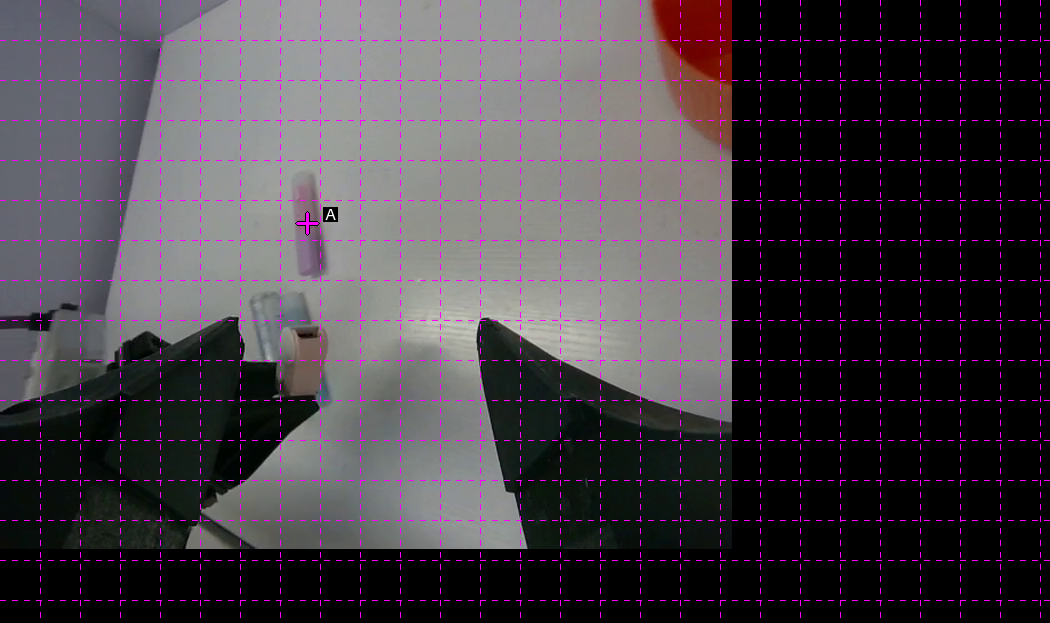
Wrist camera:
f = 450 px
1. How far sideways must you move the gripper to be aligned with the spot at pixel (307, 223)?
Left: 7 centimetres
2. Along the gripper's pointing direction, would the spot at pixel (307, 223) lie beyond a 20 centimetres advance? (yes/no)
Yes
